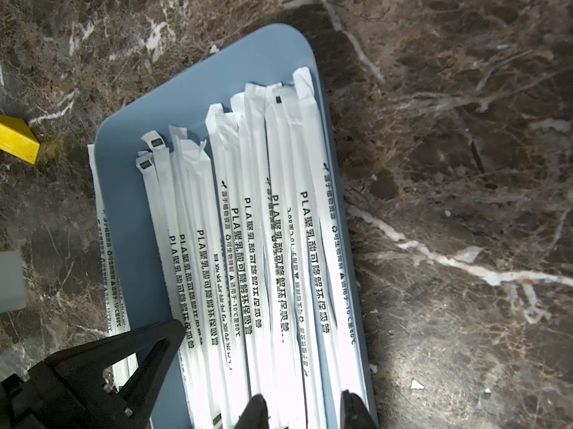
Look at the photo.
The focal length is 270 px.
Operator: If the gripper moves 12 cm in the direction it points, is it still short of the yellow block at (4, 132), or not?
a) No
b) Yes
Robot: b
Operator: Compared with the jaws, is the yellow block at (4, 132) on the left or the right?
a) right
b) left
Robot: b
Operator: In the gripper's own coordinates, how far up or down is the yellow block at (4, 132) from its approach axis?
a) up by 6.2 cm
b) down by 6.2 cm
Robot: a
